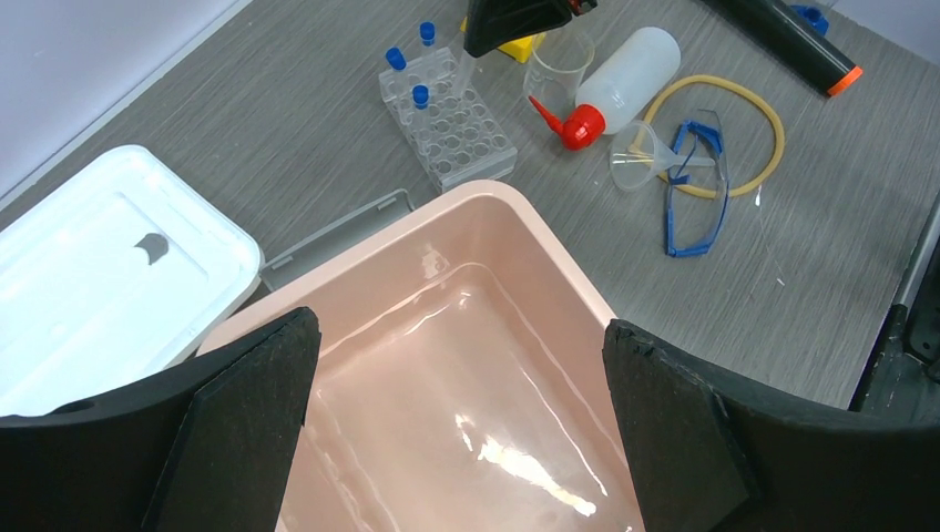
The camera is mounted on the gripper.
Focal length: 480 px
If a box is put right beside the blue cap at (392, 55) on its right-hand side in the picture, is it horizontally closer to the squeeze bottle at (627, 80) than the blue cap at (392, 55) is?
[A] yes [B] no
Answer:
[A]
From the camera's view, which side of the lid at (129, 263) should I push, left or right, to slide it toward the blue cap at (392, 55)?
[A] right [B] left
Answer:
[B]
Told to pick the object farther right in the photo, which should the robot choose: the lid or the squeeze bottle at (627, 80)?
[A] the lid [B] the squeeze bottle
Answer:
[B]
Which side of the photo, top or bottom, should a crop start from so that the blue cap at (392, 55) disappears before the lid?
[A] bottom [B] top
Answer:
[B]
